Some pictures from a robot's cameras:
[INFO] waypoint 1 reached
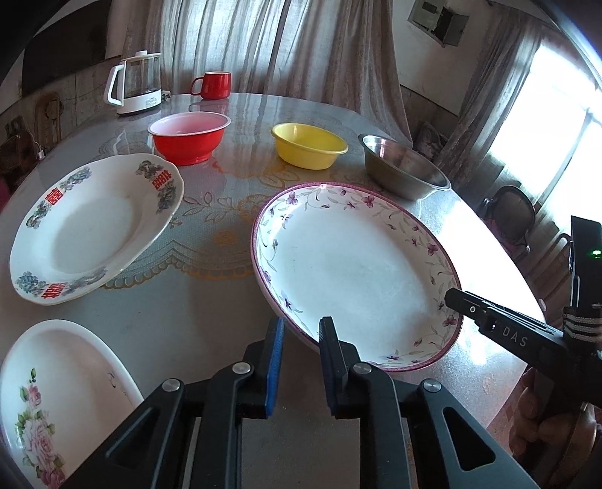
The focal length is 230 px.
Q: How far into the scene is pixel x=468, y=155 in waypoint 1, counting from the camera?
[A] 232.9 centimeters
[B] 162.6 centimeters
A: B
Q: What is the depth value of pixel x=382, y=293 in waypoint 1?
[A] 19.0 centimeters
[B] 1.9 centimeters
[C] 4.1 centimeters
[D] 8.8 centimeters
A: A
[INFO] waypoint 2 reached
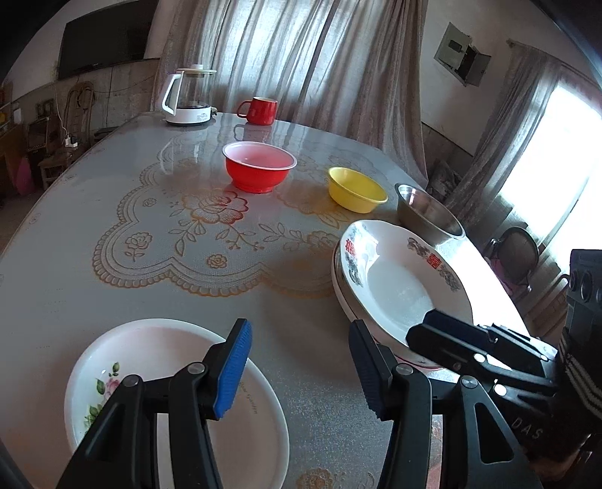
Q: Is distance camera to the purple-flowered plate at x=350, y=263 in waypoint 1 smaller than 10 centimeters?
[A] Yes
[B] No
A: B
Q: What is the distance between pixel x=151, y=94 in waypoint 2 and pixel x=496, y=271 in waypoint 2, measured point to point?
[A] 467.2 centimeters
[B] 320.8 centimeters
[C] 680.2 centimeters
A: B
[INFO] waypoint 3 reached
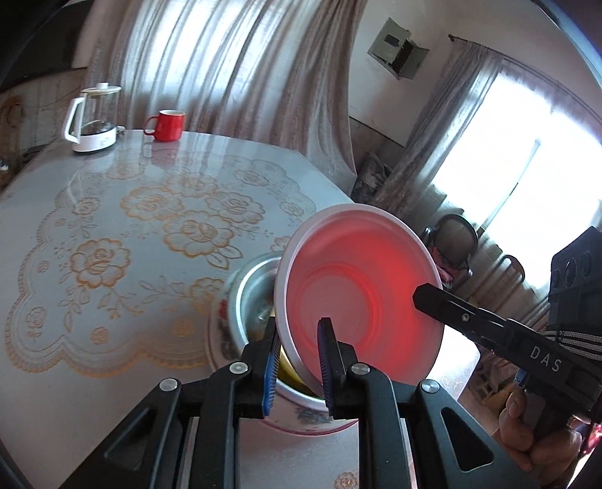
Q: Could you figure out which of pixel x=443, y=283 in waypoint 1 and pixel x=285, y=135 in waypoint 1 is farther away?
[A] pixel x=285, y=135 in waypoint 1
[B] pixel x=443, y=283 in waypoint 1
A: A
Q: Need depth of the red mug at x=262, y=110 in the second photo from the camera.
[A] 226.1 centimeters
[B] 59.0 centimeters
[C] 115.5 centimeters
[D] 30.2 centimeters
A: B
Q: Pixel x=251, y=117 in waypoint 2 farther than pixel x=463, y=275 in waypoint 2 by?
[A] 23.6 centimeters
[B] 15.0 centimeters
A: A
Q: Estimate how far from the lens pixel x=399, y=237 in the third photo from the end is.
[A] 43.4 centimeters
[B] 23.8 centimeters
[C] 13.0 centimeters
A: B
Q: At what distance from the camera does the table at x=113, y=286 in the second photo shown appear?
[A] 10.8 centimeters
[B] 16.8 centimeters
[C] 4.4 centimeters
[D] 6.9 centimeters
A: B
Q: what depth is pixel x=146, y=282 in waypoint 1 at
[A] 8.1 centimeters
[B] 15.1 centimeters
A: B
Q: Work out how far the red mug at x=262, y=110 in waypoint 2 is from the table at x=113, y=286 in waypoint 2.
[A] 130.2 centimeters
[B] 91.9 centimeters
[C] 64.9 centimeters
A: C
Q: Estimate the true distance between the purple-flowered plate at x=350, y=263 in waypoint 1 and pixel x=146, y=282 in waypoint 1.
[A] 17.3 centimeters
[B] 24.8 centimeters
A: A
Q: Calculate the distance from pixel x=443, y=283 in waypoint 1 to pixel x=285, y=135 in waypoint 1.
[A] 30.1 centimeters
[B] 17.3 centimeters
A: A
